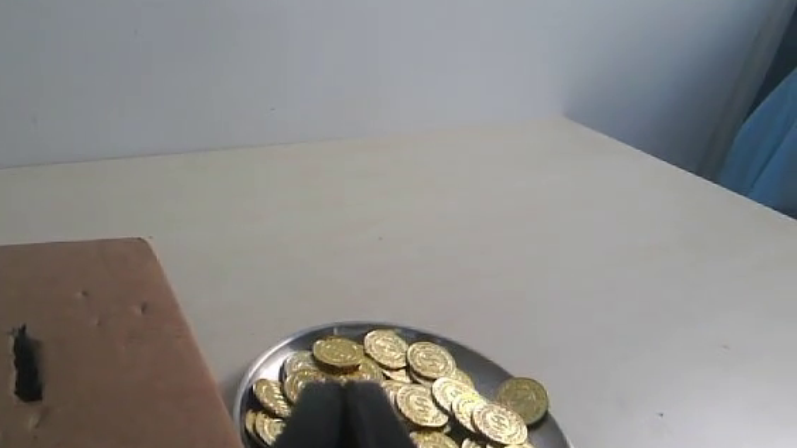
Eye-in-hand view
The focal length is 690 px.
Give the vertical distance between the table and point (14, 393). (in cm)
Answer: ~10.9 cm
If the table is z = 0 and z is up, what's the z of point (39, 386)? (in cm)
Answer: ~10.8 cm
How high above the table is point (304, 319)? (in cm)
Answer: ~0.0 cm
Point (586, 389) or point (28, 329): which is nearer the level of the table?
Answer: point (586, 389)
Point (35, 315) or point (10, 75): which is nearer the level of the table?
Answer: point (10, 75)
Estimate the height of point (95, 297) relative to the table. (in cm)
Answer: ~10.9 cm
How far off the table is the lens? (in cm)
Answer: ~29.3 cm
